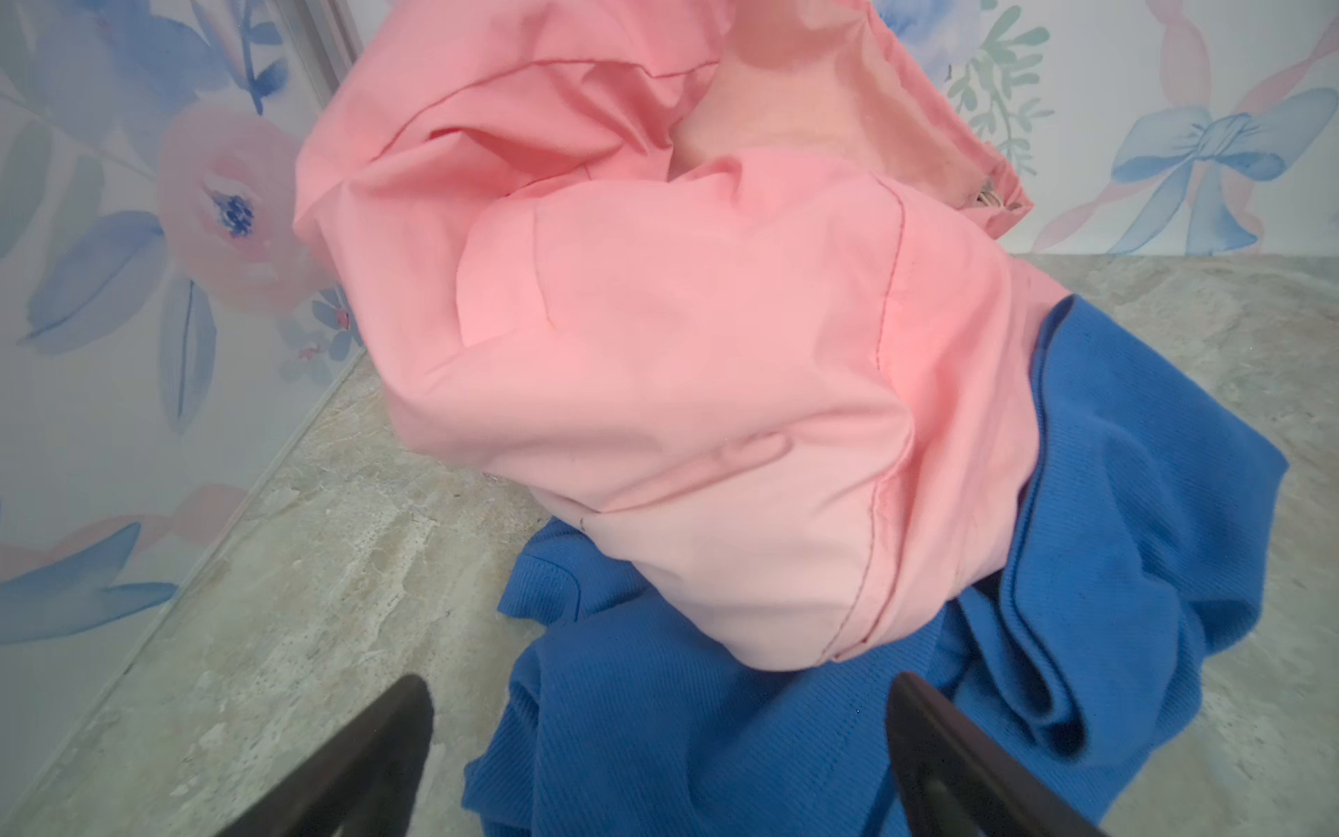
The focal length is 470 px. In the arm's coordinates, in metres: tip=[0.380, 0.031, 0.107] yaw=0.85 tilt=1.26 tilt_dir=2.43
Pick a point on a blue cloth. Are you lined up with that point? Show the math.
Blue cloth: pixel (648, 739)
Going straight down, the gripper lands at: (662, 773)
Offset right in the image ~ -0.004 m
Offset up in the image ~ 0.008 m
Image right, in the arm's axes = (cos(yaw), sin(yaw)) = (cos(0.85), sin(0.85)) = (0.660, 0.751)
Image up, in the arm's axes = (-sin(yaw), cos(yaw)) = (-0.751, 0.660)
Move = offset right * image right + offset up * image up = -0.004 * (0.660, 0.751) + 0.008 * (-0.751, 0.660) = (-0.009, 0.002) m
New position = tip + move = (0.380, 0.031) + (-0.009, 0.002) = (0.371, 0.033) m
Distance to move = sqrt((-0.009)**2 + 0.002**2) = 0.009 m
Lined up (within 0.02 m)? 0.009 < 0.02, so yes
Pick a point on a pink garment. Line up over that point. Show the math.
Pink garment: pixel (732, 353)
Going straight down, the gripper lands at: (662, 773)
Offset right in the image ~ 0.024 m
Offset up in the image ~ 0.082 m
Image right, in the arm's axes = (cos(yaw), sin(yaw)) = (cos(0.85), sin(0.85)) = (0.660, 0.751)
Image up, in the arm's axes = (-sin(yaw), cos(yaw)) = (-0.751, 0.660)
Move = offset right * image right + offset up * image up = 0.024 * (0.660, 0.751) + 0.082 * (-0.751, 0.660) = (-0.046, 0.072) m
New position = tip + move = (0.380, 0.031) + (-0.046, 0.072) = (0.334, 0.103) m
Distance to move = sqrt((-0.046)**2 + 0.072**2) = 0.085 m
Lined up to begin with (within 0.02 m)? 0.085 >= 0.02, so no
